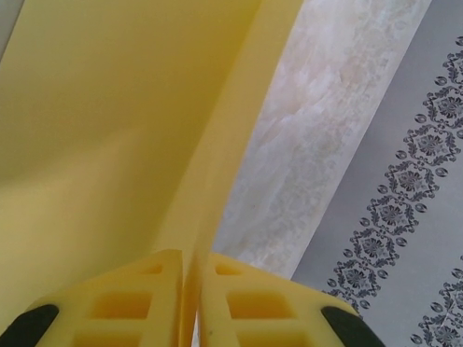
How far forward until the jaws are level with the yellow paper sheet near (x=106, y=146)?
3.9 cm
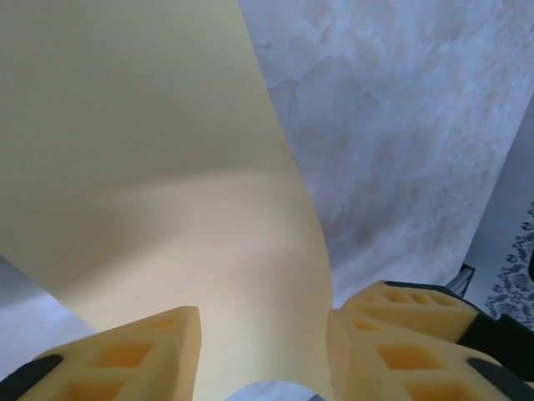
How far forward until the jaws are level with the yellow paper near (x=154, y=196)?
3.1 cm
